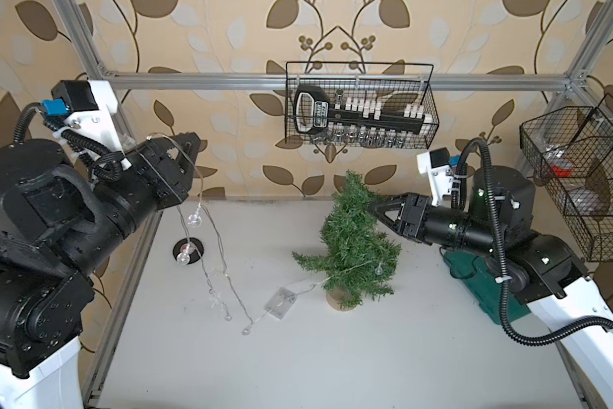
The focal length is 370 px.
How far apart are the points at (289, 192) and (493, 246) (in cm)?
83.3
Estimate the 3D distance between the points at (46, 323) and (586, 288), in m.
0.55
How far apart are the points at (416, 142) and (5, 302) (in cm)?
85.3
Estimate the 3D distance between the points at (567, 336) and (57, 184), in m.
0.52
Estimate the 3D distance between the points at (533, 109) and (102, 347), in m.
1.33
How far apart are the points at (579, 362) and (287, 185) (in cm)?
93.7
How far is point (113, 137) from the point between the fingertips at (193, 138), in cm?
10.7
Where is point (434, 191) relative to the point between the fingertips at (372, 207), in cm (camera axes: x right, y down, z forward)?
7.9, -1.8, -7.2
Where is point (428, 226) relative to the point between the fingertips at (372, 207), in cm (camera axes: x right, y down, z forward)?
6.9, 3.5, -7.9
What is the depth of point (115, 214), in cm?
34.5
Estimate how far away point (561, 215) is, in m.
0.77
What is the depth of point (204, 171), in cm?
118.5
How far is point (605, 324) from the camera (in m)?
0.41
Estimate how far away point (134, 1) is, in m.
0.82
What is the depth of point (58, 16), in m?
0.81
